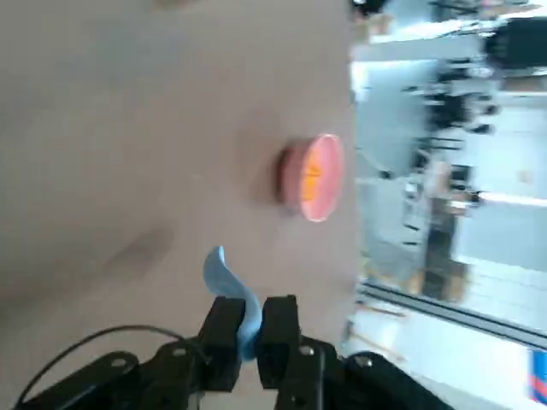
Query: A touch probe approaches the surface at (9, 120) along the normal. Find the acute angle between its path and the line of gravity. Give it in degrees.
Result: 0 deg
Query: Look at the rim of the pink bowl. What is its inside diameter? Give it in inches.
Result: 5.0 inches
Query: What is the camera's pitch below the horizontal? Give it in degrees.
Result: 30 deg
